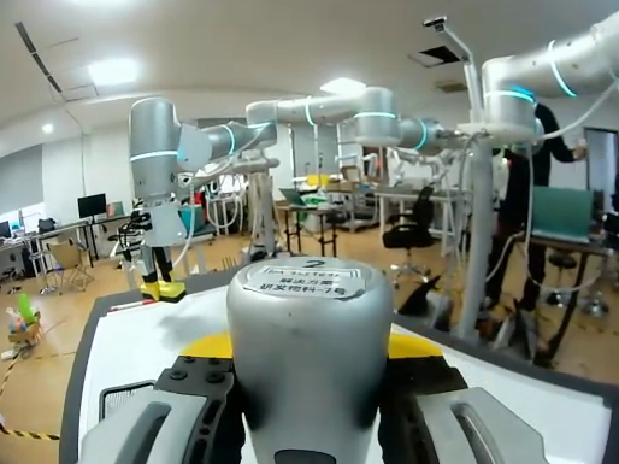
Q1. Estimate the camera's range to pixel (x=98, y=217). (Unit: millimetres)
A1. 3443

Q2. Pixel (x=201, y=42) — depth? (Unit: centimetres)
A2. 203.2

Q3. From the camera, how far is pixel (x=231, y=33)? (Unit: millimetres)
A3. 1968

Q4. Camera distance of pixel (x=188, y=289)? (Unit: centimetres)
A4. 67.3

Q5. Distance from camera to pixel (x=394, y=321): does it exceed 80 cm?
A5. no

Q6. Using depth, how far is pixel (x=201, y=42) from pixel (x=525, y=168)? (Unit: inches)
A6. 119.6

